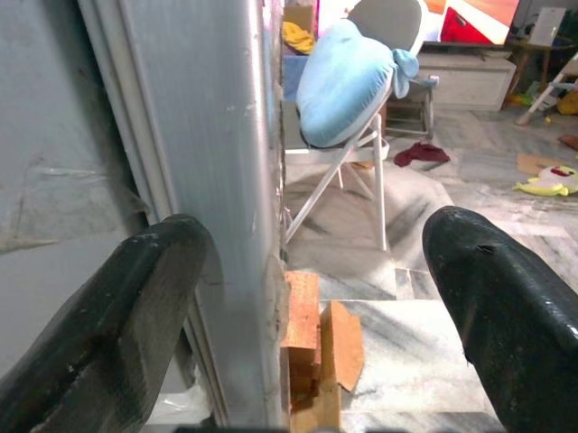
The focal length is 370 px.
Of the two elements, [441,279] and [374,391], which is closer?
[441,279]

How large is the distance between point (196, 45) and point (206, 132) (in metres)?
0.02

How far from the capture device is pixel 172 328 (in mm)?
83

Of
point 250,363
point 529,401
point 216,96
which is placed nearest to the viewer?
point 529,401

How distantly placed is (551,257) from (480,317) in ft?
4.35

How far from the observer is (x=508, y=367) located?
2.62 inches

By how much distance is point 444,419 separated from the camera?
806mm

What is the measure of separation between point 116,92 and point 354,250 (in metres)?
1.10

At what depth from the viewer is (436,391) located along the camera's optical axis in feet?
2.78

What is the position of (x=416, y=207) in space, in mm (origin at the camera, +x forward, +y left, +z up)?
(1340, -456, 33)

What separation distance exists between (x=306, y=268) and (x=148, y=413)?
1.03 meters

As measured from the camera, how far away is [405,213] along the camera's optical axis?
130.8 cm

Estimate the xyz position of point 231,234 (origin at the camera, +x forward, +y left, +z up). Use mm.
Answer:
(108, 18, -5)

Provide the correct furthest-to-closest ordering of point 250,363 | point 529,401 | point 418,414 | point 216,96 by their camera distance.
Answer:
point 418,414
point 250,363
point 216,96
point 529,401

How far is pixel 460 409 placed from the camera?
2.688 ft

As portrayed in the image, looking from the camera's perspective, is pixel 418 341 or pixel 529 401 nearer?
pixel 529 401

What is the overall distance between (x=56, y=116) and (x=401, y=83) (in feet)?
2.84

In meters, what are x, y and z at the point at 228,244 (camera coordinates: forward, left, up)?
(0.108, 0.019, -0.008)

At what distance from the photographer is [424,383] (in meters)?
0.86

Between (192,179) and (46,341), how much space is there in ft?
0.16

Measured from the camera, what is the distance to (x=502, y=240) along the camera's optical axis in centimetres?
7.7

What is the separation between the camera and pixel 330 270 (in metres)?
1.09

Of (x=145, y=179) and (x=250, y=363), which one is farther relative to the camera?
(x=250, y=363)
